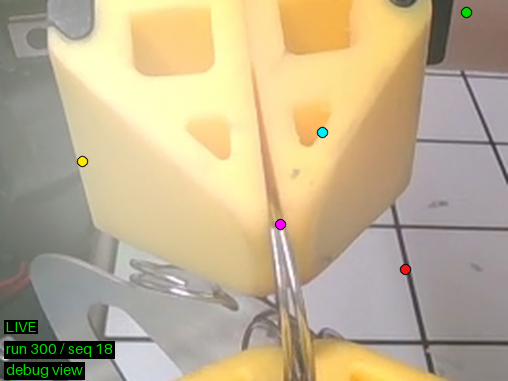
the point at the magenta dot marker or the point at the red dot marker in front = point at the magenta dot marker
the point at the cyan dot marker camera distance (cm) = 9.2
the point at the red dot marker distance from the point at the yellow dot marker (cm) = 44.3
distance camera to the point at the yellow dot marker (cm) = 10.4
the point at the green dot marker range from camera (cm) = 74.2
